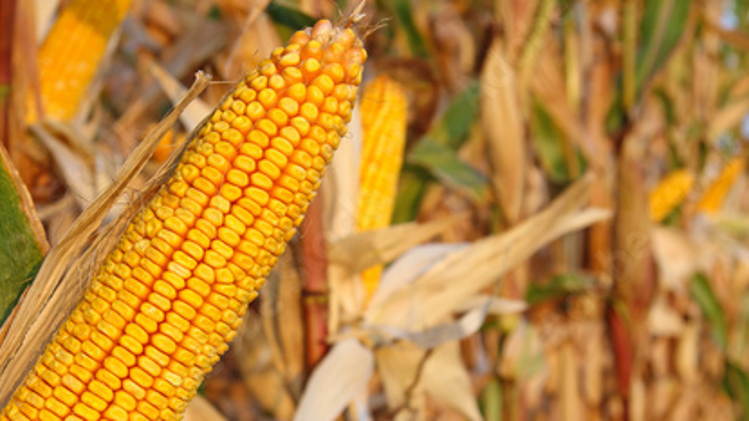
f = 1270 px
(1) Not the pixel distance, the real one: how far is the papery husk leaf located at [62, 280] from the corn cob located at [177, 279]? Measure in centimeters. Answer in JSON.
Solution: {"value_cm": 4.8}
(2) Hey, which is nearer the camera, the dry corn leaf blade located at [479, 264] or the papery husk leaf located at [62, 280]? Answer in JSON.
Solution: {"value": "papery husk leaf"}
